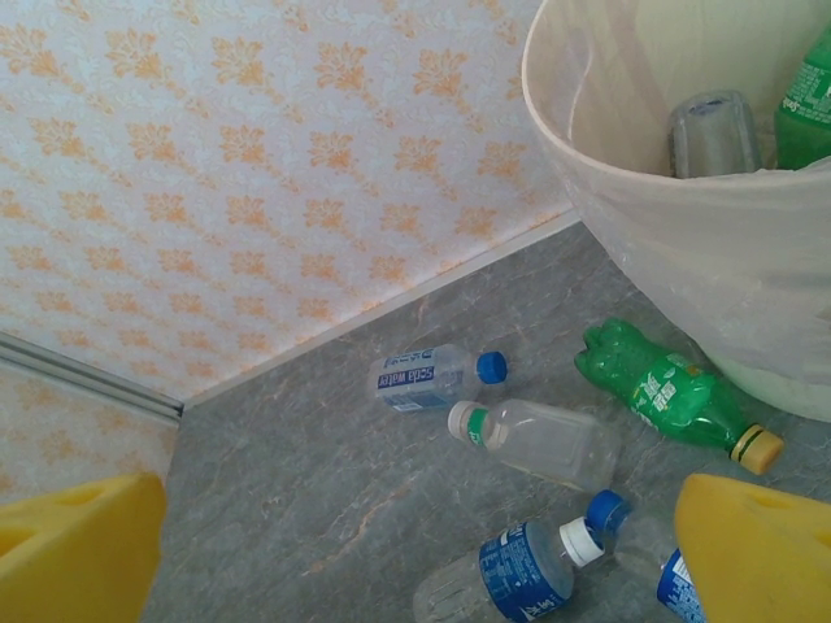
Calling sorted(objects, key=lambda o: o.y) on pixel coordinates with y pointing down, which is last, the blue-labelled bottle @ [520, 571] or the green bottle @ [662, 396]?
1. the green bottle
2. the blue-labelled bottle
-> 2
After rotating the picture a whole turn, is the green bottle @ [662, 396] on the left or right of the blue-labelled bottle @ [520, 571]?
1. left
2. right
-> 2
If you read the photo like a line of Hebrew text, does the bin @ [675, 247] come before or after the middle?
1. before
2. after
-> 1
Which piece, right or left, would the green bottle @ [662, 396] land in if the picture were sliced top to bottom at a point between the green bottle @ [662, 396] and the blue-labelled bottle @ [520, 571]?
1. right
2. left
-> 1
